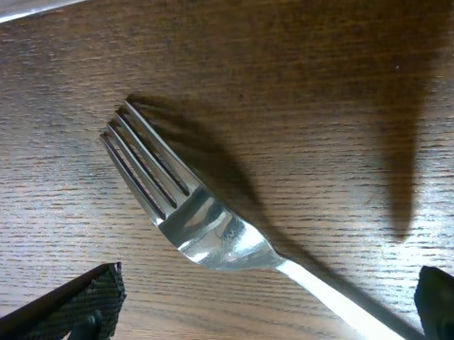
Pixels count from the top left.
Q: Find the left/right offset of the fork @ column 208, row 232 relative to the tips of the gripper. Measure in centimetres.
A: 1.9 centimetres to the left
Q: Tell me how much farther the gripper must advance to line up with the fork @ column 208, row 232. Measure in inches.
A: 0.6 inches
